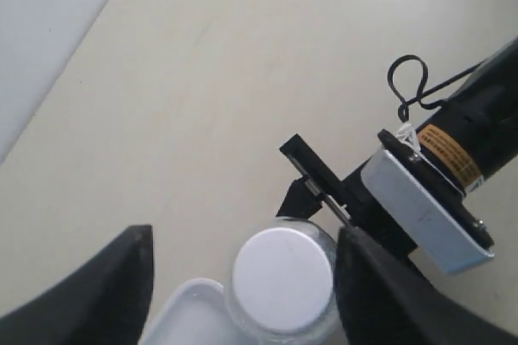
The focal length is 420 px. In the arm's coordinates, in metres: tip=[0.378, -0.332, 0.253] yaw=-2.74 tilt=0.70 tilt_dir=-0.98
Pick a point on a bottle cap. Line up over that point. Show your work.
Bottle cap: at (281, 278)
Spot straight below the gripper: (267, 265)
Offset right in the picture ≈ 0.006 m
Offset up in the picture ≈ -0.005 m
Picture right, in the arm's axes = (cos(yaw), sin(yaw)) = (cos(-2.74), sin(-2.74)) = (-0.920, -0.391)
Picture up, in the arm's axes = (-sin(yaw), cos(yaw)) = (0.391, -0.920)
Move = offset right * picture right + offset up * picture up = 0.006 * (-0.920, -0.391) + (-0.005) * (0.391, -0.920) = (-0.007, 0.002) m
New position = tip + move = (0.378, -0.332) + (-0.007, 0.002) = (0.371, -0.330) m
Length of the move = sqrt((-0.007)^2 + 0.002^2) = 0.007 m
Lined up to begin with (within 0.02 m)? 0.007 < 0.02, so yes
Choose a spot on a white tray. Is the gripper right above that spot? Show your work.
White tray: at (187, 330)
Spot straight below the gripper: (267, 265)
Offset right in the picture ≈ -0.095 m
Offset up in the picture ≈ -0.044 m
Picture right, in the arm's axes = (cos(yaw), sin(yaw)) = (cos(-2.74), sin(-2.74)) = (-0.920, -0.391)
Picture up, in the arm's axes = (-sin(yaw), cos(yaw)) = (0.391, -0.920)
Move = offset right * picture right + offset up * picture up = -0.095 * (-0.920, -0.391) + (-0.044) * (0.391, -0.920) = (0.070, 0.078) m
New position = tip + move = (0.378, -0.332) + (0.070, 0.078) = (0.448, -0.254) m
Length of the move = sqrt(0.070^2 + 0.078^2) = 0.105 m
Lined up (within 0.02 m)? 0.105 >= 0.02, so no
